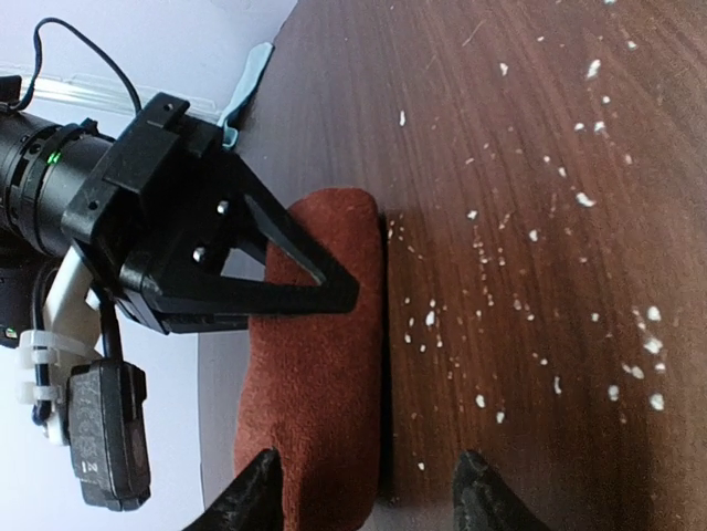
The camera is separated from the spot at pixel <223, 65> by 22.5 inches.
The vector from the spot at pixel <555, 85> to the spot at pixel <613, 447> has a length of 4.6 inches.
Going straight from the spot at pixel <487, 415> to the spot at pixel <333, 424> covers 2.2 inches.
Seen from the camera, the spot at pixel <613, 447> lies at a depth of 3.1 inches.
